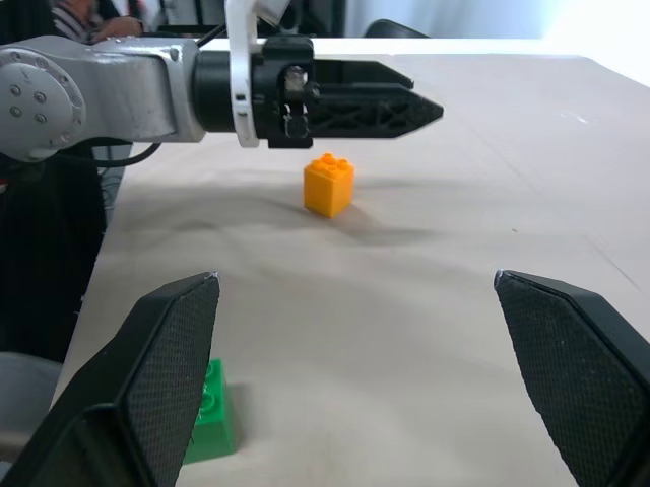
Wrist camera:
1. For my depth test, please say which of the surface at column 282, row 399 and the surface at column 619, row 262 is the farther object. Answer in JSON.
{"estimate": "surface at column 619, row 262"}
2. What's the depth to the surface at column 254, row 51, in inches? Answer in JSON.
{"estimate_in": 8.8}
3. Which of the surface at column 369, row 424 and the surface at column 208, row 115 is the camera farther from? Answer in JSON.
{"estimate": "surface at column 208, row 115"}
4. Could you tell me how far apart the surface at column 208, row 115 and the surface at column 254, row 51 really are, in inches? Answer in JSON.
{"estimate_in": 1.8}
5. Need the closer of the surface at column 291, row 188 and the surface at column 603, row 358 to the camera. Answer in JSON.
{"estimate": "surface at column 603, row 358"}
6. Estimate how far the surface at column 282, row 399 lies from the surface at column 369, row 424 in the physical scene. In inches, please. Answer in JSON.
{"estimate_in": 1.8}
